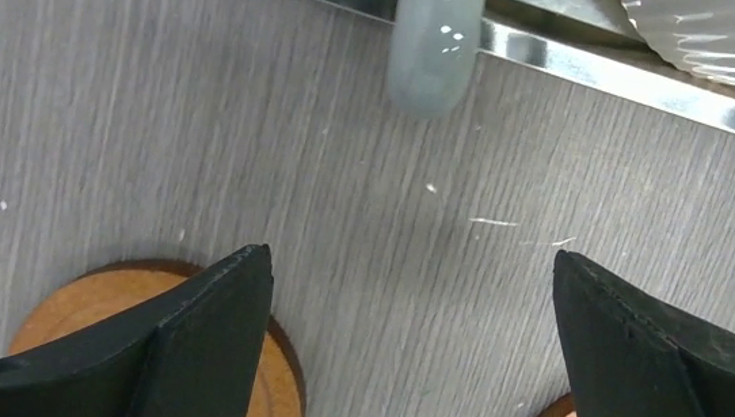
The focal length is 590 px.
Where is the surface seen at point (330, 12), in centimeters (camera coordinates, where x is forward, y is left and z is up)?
(19.2, 1.2, 6.4)

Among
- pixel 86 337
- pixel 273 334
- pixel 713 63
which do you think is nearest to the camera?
pixel 86 337

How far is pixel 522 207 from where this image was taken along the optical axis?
0.666 feet

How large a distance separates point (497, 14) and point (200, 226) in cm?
12.6

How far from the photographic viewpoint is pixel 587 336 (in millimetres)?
115

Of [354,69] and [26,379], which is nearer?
[26,379]

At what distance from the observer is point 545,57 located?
17.9 centimetres

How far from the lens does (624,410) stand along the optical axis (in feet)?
0.312

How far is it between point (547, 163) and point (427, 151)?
4.2 centimetres

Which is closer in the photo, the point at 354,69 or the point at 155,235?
the point at 354,69

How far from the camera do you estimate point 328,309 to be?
0.220 metres

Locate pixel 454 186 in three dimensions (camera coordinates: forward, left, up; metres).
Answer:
(0.203, -0.031, 0.008)

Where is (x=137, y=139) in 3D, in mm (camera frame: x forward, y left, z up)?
(209, 79, 24)

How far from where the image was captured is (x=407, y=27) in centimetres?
11.8

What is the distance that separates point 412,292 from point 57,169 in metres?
0.133

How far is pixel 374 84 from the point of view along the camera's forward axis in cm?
19.6

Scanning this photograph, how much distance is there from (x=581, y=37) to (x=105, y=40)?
157 millimetres

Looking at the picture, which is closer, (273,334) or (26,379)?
(26,379)

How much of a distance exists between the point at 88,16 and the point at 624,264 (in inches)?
7.99

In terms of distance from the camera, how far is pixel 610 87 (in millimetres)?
180

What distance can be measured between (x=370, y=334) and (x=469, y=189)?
66 millimetres

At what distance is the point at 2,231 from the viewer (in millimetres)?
223

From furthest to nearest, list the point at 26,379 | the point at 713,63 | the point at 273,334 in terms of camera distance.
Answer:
the point at 273,334 → the point at 713,63 → the point at 26,379
